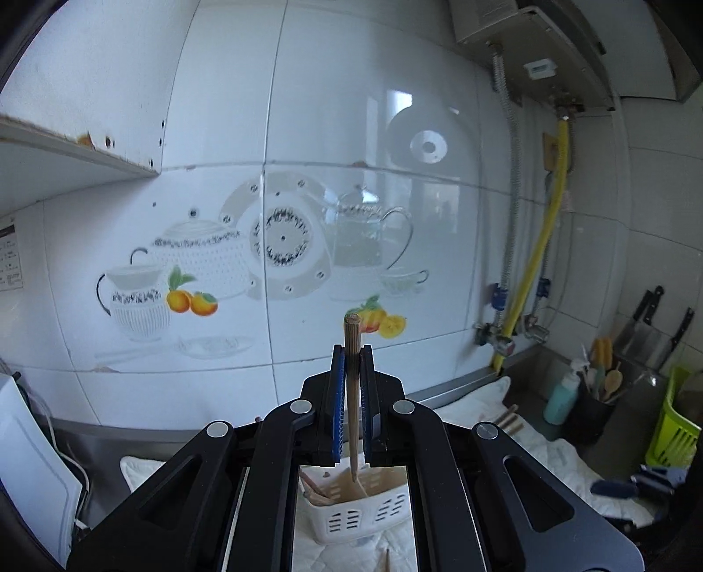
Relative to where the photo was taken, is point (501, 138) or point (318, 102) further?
point (501, 138)

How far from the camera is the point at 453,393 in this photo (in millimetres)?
461

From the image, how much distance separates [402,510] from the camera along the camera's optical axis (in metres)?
0.269

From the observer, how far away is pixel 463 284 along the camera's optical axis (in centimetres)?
42.6

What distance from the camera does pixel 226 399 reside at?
32.4 cm

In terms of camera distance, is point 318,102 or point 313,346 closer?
point 318,102

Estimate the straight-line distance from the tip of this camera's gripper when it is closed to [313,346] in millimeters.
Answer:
233

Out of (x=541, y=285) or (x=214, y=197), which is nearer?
(x=214, y=197)

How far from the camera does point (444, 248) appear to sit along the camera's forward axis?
39.1 centimetres

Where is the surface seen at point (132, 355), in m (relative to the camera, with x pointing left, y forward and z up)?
(0.290, 0.257, -0.092)

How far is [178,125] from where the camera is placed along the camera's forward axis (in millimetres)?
216

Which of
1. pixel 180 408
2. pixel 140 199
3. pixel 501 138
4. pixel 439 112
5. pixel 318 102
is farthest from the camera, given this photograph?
pixel 501 138

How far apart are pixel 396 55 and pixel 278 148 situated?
22.5cm

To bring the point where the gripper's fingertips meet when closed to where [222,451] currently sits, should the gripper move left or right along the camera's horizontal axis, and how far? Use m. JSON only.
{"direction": "left", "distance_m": 0.036}

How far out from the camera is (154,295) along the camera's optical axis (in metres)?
0.256

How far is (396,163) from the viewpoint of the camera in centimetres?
32.8

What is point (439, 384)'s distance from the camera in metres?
0.473

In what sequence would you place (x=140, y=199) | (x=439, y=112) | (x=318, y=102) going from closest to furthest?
(x=140, y=199), (x=318, y=102), (x=439, y=112)

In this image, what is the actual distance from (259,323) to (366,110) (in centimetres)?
29.9

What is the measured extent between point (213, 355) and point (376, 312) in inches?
8.98

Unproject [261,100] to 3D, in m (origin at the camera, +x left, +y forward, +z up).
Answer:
(0.106, 0.244, 0.210)

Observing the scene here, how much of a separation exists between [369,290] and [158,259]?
270 millimetres

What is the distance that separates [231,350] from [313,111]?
30.9 cm

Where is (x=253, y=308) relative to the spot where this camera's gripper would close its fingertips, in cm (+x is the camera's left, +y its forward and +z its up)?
(12.0, 17.8, 0.7)

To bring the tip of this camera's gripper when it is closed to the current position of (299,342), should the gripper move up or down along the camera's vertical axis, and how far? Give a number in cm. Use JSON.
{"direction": "down", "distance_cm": 3.9}

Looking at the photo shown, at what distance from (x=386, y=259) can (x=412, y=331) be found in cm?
12.7

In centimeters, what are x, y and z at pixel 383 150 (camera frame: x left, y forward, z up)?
(-3.7, 31.5, 17.2)
